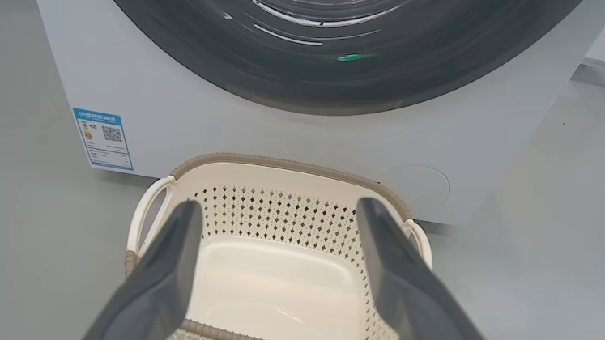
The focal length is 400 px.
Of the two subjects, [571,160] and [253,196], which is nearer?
[253,196]

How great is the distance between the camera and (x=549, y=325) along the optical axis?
0.55 metres

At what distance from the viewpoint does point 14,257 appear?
0.47m

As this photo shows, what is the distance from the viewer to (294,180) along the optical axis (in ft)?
1.60

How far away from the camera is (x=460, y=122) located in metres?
0.47

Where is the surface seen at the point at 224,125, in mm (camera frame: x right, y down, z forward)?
(-96, -54, 484)

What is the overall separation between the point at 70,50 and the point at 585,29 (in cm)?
53.0

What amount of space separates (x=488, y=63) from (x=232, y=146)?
0.30m

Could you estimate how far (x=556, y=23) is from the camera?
343 mm

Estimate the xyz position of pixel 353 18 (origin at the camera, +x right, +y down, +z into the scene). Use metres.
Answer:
(0.049, -0.147, 0.389)

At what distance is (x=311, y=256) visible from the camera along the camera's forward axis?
550 millimetres

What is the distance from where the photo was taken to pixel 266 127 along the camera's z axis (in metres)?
0.48

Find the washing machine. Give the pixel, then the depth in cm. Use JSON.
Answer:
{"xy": [144, 75], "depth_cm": 44.2}

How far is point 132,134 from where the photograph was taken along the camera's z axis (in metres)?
0.51

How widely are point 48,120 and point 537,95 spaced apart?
72.1cm

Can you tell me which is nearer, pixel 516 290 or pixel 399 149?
pixel 399 149

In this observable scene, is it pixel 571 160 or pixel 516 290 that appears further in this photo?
pixel 571 160

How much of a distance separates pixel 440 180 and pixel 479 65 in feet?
0.65
